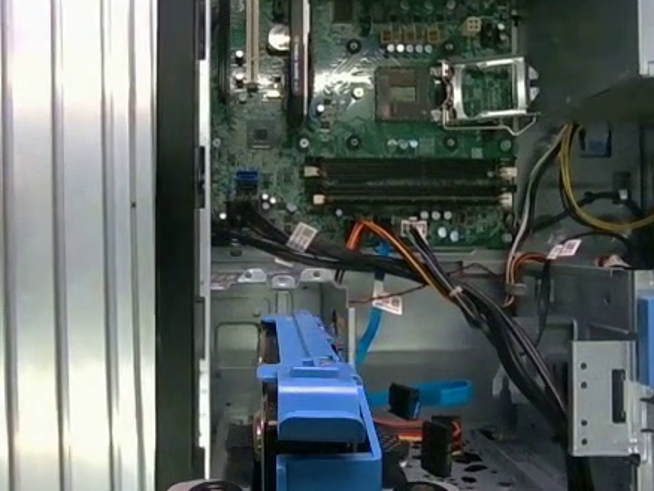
Which is nearer to the camera, would you say: the point at (297,97) or the blue bracket seen at (317,436)?
The blue bracket seen at (317,436).
the depth at the point at (553,224)? [centimeters]
Roughly 47.4 centimeters.
Which of these two is further from the camera: the point at (297,287), the point at (350,0)?
The point at (350,0).
The point at (212,206): more than 20 centimeters from the lens or not? (yes/no)
Yes.
In this picture, how far from the camera is the point at (399,199)? [centimeters]
Roughly 45.1 centimeters.
Can you estimate how far the blue bracket seen at (317,436) is from the point at (297,287)? [centimeters]
Roughly 19.8 centimeters.
I want to know how far the point at (38,157) is from the camera. [centimeters]
Roughly 44.7 centimeters.
